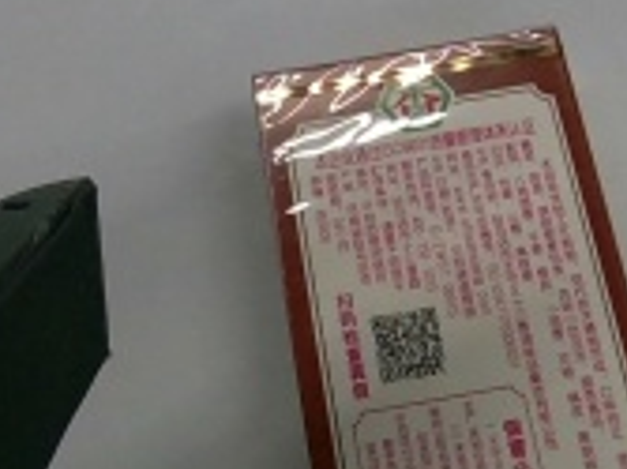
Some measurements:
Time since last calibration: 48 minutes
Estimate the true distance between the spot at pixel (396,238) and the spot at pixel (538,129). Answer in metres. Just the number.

0.03

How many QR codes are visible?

There is one QR code.

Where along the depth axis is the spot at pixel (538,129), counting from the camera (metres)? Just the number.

0.15

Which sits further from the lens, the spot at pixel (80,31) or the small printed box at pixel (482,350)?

spot at pixel (80,31)

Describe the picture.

A shiny, film-wrapped package with a reddish-brown border and pink text lies on a plain grey surface, with a dark angular object at the left edge.

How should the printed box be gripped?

Gently, by its two long sides.

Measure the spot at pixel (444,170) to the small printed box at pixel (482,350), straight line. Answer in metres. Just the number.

0.03

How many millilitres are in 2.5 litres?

There are 2500 millilitres in 2.5 litres.

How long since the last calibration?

It has been 48 minutes since the last calibration.

